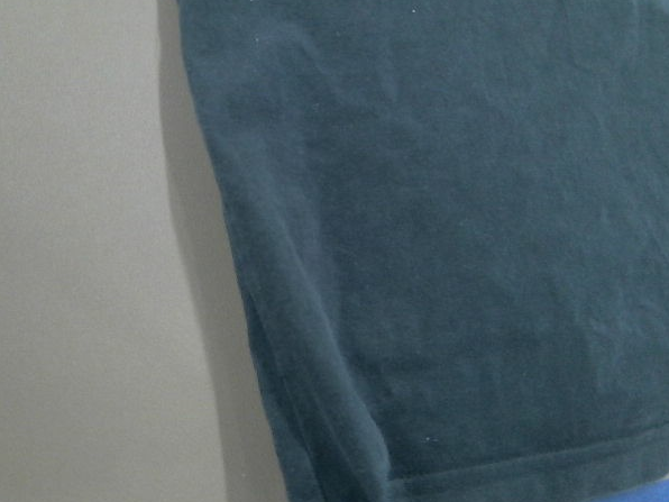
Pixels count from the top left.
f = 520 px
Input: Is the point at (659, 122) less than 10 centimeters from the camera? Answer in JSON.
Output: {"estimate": false}
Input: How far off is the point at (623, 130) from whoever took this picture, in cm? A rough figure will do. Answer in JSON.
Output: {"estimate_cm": 25}
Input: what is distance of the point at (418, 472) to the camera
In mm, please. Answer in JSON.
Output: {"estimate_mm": 186}
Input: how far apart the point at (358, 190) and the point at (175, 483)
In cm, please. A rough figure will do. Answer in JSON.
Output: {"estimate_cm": 12}
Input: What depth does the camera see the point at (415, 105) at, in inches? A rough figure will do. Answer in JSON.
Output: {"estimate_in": 9}
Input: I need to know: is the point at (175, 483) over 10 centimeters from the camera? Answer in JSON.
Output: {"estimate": true}
